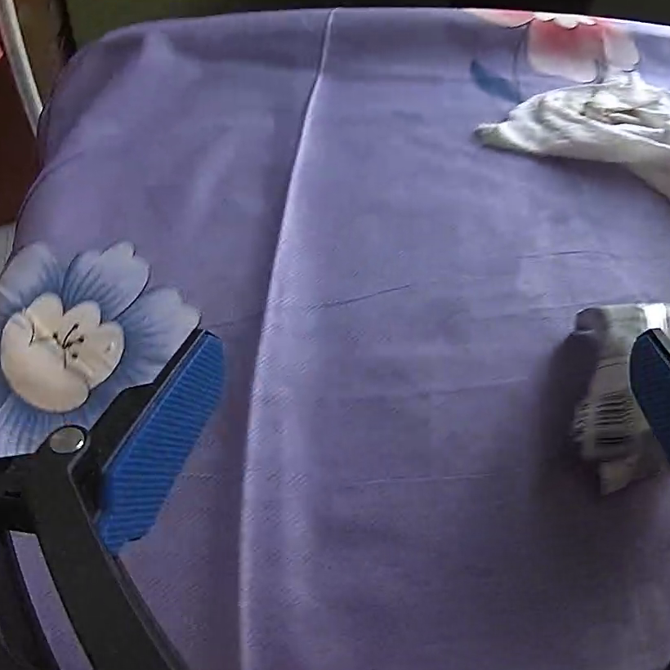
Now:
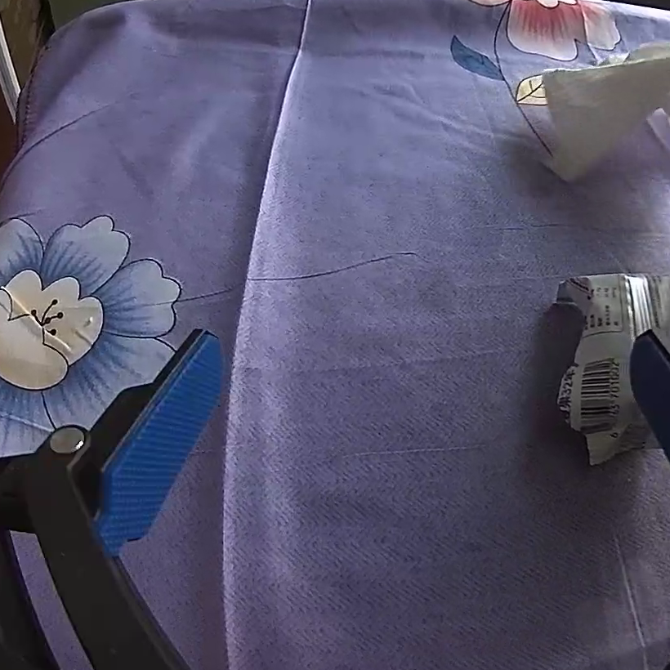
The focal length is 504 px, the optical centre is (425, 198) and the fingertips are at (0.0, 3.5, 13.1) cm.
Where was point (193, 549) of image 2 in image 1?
[209, 570]
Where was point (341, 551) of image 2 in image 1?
[355, 575]
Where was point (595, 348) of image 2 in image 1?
[611, 378]
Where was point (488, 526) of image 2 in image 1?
[499, 552]
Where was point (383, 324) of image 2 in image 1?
[400, 353]
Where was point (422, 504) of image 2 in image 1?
[435, 530]
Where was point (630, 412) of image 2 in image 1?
[644, 440]
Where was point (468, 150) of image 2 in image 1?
[486, 177]
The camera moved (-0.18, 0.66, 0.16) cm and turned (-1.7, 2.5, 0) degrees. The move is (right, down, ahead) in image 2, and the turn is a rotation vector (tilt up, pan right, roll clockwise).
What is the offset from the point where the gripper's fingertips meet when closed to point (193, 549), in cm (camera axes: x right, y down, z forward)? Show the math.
Match in image 1: (209, 570)
Lens distortion: too large to triangulate
Depth by eye ≈ 11.8 cm
Right of the camera ≈ -7.4 cm
Down from the camera ≈ 11.1 cm
Offset = (right, down, depth) - fingertips = (-7.4, 11.1, 11.8) - (0.0, 3.5, 13.1) = (-7.4, 7.6, -1.3) cm
Would the fingertips close on that exact spot? no
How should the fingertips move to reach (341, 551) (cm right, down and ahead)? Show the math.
Match in image 1: (355, 575)
Lens distortion: too large to triangulate
Depth by eye ≈ 12.9 cm
Right of the camera ≈ -2.7 cm
Down from the camera ≈ 11.2 cm
Offset = (right, down, depth) - fingertips = (-2.7, 11.2, 12.9) - (0.0, 3.5, 13.1) = (-2.7, 7.7, -0.2) cm
Would the fingertips close on that exact spot? no
